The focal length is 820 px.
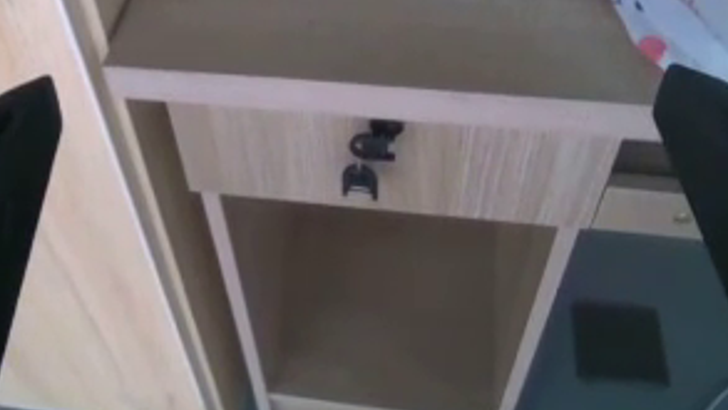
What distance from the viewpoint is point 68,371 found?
0.802 m

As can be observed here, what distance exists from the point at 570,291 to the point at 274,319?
39.2 centimetres

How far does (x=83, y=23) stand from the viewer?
1.399 feet

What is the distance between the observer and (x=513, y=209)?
0.530m

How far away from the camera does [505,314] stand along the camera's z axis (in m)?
0.836

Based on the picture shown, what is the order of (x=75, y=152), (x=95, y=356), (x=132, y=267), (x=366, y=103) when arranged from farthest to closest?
(x=95, y=356) → (x=132, y=267) → (x=75, y=152) → (x=366, y=103)

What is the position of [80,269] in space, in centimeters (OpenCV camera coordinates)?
(-22.0, 5.0, 63.1)

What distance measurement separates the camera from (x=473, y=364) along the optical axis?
2.978 ft

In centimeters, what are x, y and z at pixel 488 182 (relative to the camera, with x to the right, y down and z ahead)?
(7.6, -1.5, 50.8)

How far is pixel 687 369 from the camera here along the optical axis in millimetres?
1001

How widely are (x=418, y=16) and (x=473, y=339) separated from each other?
524mm

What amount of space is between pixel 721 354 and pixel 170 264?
2.242 ft

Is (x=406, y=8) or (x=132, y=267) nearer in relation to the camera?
(x=406, y=8)

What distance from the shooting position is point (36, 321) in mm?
724

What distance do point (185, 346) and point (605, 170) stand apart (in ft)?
1.326

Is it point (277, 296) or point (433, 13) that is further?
point (277, 296)

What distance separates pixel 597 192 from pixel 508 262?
34.2cm

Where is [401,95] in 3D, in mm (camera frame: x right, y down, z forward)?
(20, -58, 429)

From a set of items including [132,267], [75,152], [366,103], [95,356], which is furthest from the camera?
[95,356]

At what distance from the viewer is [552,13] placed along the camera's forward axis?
464 millimetres

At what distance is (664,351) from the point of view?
1.010m

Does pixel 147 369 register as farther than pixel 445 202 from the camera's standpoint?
Yes

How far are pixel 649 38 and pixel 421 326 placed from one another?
546 millimetres
